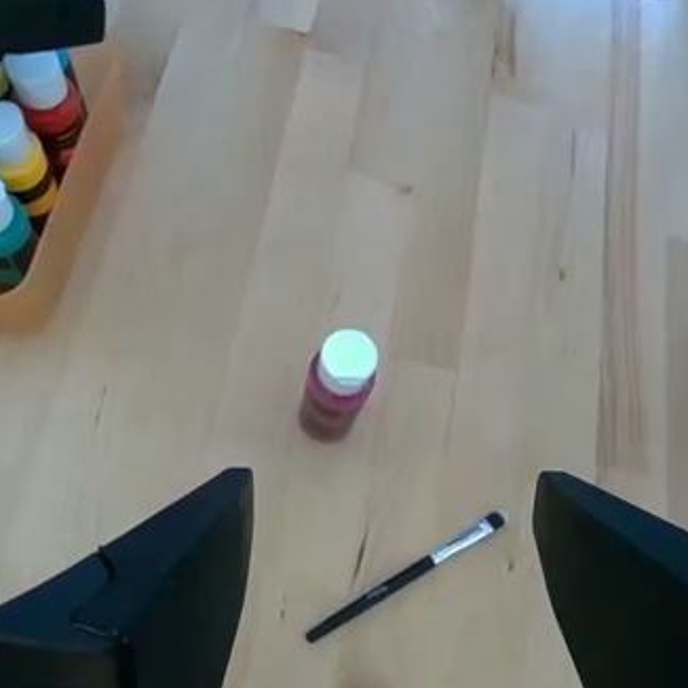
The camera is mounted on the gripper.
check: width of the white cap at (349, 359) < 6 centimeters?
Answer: yes
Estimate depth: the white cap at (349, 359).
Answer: 32.0 centimeters
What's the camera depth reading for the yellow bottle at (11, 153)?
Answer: 34.6 centimeters
